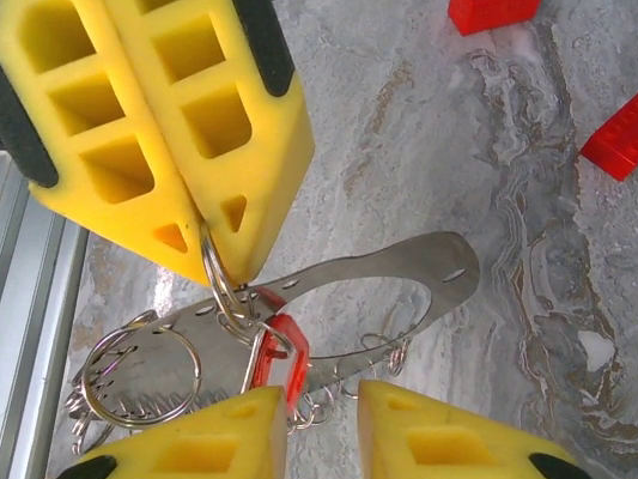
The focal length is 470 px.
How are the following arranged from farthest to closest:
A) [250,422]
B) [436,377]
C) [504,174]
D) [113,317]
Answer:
[504,174]
[113,317]
[436,377]
[250,422]

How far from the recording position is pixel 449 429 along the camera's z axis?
0.072 metres

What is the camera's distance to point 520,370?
0.815ft

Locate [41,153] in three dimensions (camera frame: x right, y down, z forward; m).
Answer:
(-0.048, -0.015, 0.079)

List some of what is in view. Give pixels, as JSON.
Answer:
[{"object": "keyring", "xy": [413, 267]}]

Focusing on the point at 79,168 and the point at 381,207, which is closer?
the point at 79,168

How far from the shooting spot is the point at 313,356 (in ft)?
0.839

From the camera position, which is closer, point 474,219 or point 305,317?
point 305,317

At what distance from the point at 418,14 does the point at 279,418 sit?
363 mm

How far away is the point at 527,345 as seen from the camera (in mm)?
254

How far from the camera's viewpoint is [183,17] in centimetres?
7.5

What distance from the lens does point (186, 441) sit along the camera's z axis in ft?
0.236

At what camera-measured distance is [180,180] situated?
0.082 m

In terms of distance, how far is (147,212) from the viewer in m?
0.083

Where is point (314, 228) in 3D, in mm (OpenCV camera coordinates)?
(-3, -7, 290)

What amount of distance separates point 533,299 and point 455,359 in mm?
58

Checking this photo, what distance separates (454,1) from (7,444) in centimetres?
40.5

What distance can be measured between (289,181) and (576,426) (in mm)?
226
